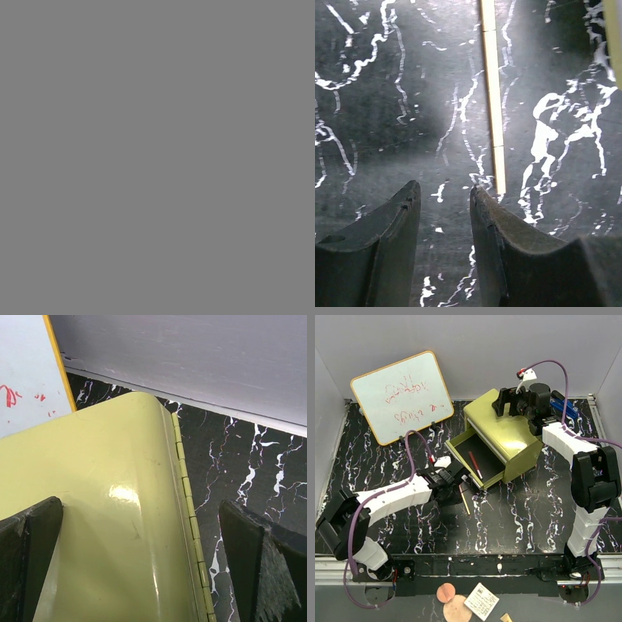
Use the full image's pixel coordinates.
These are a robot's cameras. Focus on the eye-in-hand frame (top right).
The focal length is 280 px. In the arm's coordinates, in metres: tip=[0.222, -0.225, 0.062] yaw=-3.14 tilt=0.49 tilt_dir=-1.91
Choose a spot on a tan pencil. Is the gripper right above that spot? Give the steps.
Tan pencil: pixel (493, 102)
Where the gripper would land: (432, 154)
Gap right in the image ≈ 0.039 m
Gap up in the image ≈ 0.036 m
Image right, in the arm's axes = (cos(yaw), sin(yaw)) = (cos(-3.14), sin(-3.14)) = (-1.000, -0.002)
Image up, in the arm's axes = (-sin(yaw), cos(yaw)) = (0.002, -1.000)
Move = gap right * image right + gap up * image up = 0.039 * (-1.000, -0.002) + 0.036 * (0.002, -1.000) = (-0.039, -0.036) m
Target = tip + move = (0.222, -0.225) + (-0.039, -0.036) = (0.183, -0.261) m
Distance to move = sqrt((-0.039)^2 + (-0.036)^2) = 0.053 m
Lined up (within 0.02 m)? 0.053 >= 0.02, so no
